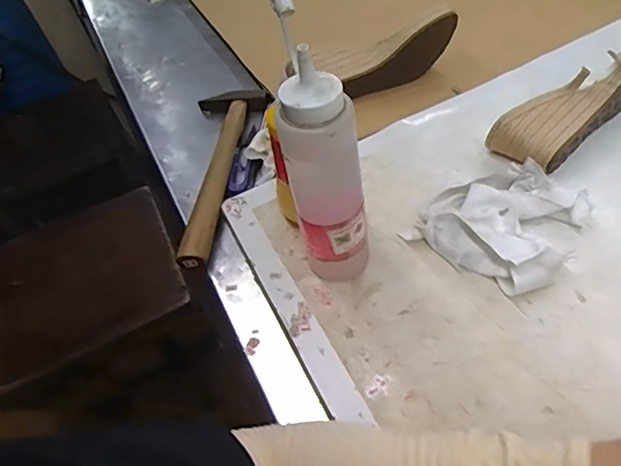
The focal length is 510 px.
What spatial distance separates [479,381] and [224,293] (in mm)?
246

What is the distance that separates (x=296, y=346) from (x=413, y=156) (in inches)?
10.06

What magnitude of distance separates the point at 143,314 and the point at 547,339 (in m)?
0.606

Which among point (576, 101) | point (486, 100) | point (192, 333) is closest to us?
point (576, 101)

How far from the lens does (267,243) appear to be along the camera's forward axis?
0.526 m

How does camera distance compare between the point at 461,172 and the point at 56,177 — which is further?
the point at 56,177

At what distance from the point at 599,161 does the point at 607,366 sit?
0.748 ft

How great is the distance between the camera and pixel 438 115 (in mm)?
600

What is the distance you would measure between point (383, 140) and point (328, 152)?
248mm

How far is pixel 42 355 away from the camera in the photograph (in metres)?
0.806

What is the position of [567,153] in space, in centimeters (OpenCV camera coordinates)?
(26.7, -8.2, 51.1)

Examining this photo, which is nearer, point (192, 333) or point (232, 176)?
point (232, 176)

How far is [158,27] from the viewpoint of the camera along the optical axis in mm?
883

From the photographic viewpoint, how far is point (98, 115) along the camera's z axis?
4.585 ft

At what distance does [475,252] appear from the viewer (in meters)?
0.461

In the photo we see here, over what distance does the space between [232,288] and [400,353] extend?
0.181 meters

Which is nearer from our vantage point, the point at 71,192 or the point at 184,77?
the point at 184,77

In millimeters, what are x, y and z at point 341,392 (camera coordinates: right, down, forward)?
(25, 122, 416)

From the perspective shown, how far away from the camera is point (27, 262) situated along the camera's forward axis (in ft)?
3.045

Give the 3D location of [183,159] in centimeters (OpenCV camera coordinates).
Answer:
(-16.0, -9.5, 65.7)

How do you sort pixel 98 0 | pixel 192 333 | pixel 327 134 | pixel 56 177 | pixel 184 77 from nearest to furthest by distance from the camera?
pixel 327 134 < pixel 184 77 < pixel 192 333 < pixel 98 0 < pixel 56 177

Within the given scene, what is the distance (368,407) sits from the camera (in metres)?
0.405

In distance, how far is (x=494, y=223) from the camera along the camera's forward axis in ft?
1.548
